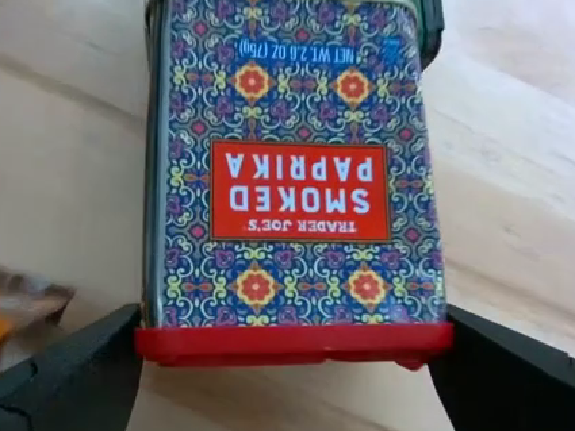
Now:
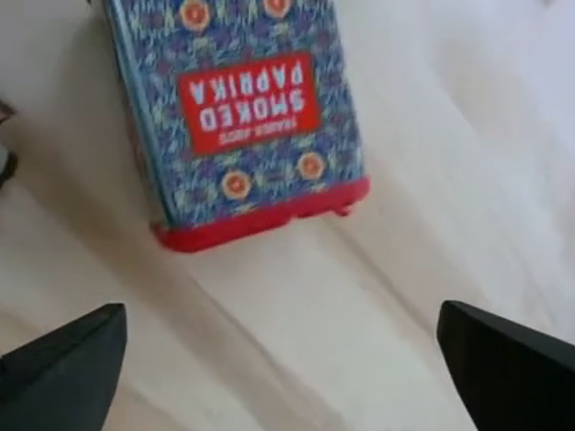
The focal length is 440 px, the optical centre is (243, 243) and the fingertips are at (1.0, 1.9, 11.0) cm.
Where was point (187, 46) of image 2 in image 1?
[234, 112]
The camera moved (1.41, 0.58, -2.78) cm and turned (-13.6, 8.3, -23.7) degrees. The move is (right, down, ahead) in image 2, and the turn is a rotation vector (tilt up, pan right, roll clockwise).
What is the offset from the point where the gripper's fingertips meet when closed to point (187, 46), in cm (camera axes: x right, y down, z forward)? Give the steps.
In image 1: (234, 112)
Lens distortion: small
With the camera's turn undone = (234, 112) rotated by (13.6, -8.3, 23.7) degrees = (250, -16)
Disparity in x = 250 - 187 = 63 px
Pixels from centre = 250 - 243 = 7 px
Depth = (focal length · move right - pixels from centre · move ahead) / disparity = (440 · 1.41 - 7 · (-2.78)) / 63 = (620.4 - (-19.46)) / 63 = 639.86 / 63 = 10.2 cm
Right of the camera = (x - centre x) · depth / focal length = (187 - 243) · 10.2 / 440 = -1.3 cm
Down from the camera = (y - centre y) · depth / focal length = (46 - 243) · 10.2 / 440 = -4.6 cm
Offset = (right, down, depth) - fingertips = (-1.3, -4.6, 10.2) - (1.0, 1.9, 11.0) = (-2.3, -6.5, -0.8) cm
Is that point where the fingertips would close? no
